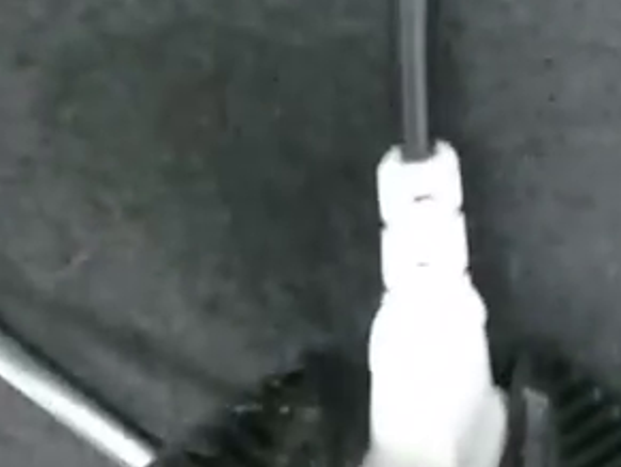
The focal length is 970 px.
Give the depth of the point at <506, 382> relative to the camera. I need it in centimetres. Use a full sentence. The distance between the lens and the point at <506, 382> is 11.7 centimetres.
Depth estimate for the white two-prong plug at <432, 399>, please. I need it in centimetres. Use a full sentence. The range from the camera to the white two-prong plug at <432, 399> is 10.7 centimetres.
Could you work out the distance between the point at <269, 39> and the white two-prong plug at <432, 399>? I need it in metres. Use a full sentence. The actual distance between the point at <269, 39> and the white two-prong plug at <432, 399> is close to 0.043 metres.
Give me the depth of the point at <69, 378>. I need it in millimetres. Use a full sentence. The point at <69, 378> appears at a camera distance of 131 millimetres.
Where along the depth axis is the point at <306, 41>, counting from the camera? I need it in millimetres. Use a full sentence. The point at <306, 41> has a depth from the camera of 100 millimetres.
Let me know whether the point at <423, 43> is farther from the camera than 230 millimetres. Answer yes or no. no
